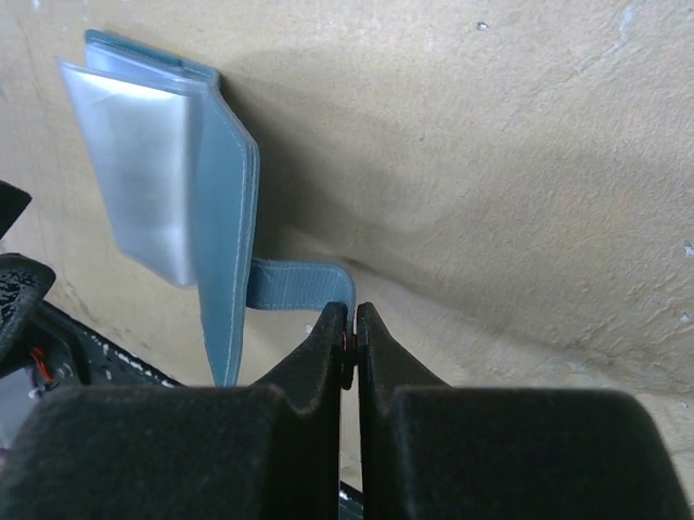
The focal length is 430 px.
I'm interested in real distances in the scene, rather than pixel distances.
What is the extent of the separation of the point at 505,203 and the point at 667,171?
40 millimetres

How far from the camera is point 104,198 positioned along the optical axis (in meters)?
0.20

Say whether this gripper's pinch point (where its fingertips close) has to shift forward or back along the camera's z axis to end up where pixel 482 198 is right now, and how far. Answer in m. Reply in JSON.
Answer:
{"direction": "back", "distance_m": 0.018}

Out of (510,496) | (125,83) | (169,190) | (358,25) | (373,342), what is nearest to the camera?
(510,496)

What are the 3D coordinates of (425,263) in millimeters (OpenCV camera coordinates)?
(25, -1, 152)

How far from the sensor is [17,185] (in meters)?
0.30

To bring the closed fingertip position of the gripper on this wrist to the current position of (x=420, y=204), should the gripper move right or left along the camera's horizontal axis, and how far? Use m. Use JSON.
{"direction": "right", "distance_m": 0.023}

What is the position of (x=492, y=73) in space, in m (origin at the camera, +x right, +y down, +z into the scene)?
(0.038, -0.053, 0.116)

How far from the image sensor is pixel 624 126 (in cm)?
10.5

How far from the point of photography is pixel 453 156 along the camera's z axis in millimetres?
131

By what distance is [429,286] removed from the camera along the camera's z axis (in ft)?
0.51

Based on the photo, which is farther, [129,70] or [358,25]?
[129,70]

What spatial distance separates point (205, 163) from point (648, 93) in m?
0.14

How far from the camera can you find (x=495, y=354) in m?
0.15

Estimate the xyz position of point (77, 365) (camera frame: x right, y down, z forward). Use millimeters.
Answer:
(-236, 85, 358)

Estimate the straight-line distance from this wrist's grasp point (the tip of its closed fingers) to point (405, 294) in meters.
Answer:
0.02

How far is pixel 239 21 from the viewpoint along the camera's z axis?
0.15 meters

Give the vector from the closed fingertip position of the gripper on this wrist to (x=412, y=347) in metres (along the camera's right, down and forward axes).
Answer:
(0.024, 0.017, 0.021)

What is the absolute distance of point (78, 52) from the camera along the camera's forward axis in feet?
0.68

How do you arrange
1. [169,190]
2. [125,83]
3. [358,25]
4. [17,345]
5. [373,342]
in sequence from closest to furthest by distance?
1. [373,342]
2. [358,25]
3. [125,83]
4. [169,190]
5. [17,345]

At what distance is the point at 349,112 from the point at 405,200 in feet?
0.12

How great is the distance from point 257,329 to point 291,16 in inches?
5.69

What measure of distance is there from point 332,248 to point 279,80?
65mm

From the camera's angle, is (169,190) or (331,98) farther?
(169,190)

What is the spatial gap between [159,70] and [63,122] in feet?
0.39

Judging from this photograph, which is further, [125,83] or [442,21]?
[125,83]

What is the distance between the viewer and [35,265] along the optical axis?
117mm
